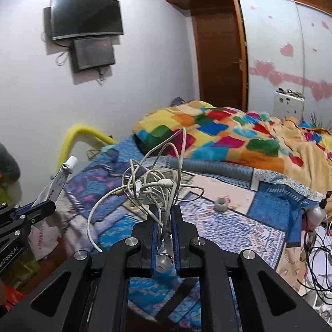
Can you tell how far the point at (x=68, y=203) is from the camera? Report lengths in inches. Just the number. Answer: 18.1
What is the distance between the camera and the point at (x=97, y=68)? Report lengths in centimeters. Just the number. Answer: 114.2
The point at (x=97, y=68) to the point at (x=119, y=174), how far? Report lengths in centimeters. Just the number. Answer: 111.0
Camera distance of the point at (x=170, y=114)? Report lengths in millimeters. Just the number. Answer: 932
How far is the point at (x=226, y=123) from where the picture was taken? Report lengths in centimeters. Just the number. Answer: 87.7
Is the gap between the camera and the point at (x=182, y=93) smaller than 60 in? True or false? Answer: false
